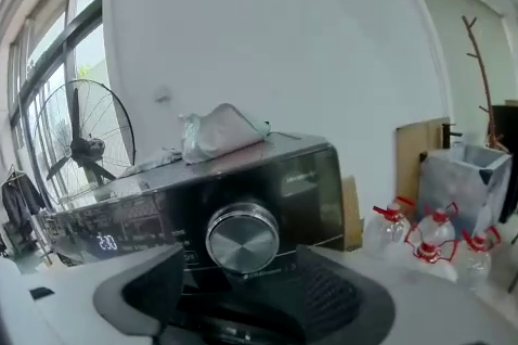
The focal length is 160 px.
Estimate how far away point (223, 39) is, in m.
0.853
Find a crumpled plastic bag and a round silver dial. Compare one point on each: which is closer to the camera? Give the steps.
Crumpled plastic bag: at (221, 131), depth ≈ 27.8 cm
Round silver dial: at (242, 237), depth ≈ 14.6 cm
Depths: 14.6 < 27.8
Closer: round silver dial
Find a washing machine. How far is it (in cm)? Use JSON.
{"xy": [306, 181], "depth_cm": 15.2}
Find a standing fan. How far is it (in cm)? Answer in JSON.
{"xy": [89, 153], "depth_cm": 80.1}
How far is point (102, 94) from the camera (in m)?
0.896
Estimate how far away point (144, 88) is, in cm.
97.5
